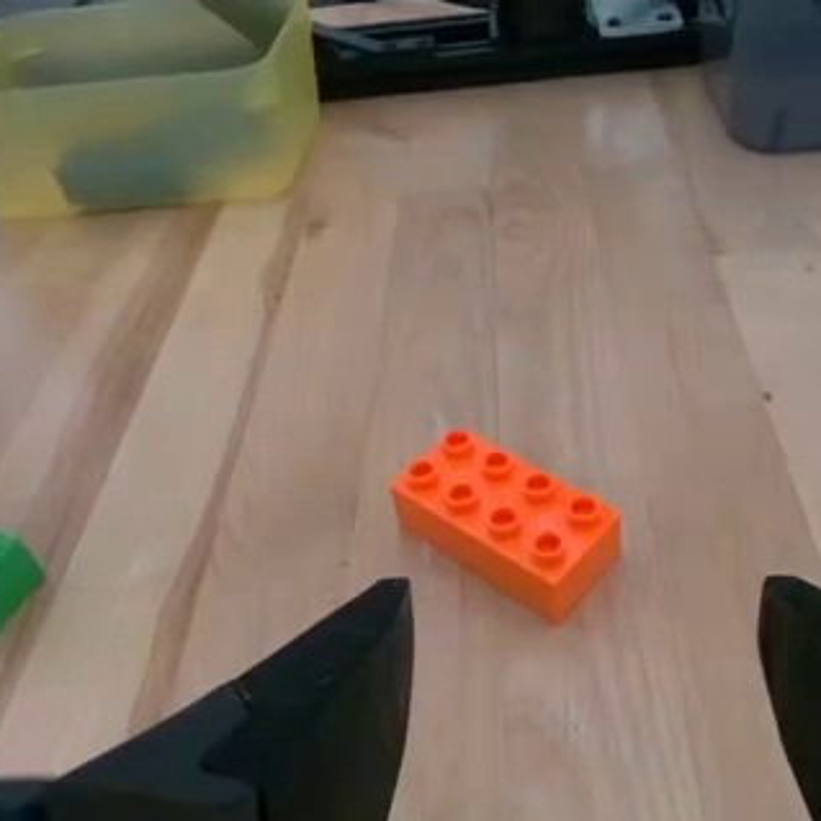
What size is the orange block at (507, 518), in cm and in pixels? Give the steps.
Real size ≈ 6.5 cm
Edge pixels: (413, 462), (601, 574)
Size in pixels = √((601 − 413)² + (574 − 462)²) = 219 px
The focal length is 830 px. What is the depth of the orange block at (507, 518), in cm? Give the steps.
Distance = focal length × real size / size in pixels = 830 × 6.5 / 219 = 24.6 cm
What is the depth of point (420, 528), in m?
0.251
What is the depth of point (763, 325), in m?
0.314
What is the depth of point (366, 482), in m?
0.276
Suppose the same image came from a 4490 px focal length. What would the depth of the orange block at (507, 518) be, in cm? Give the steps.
Distance = focal length × real size / size in pixels = 4490 × 6.5 / 219 = 133.3 cm
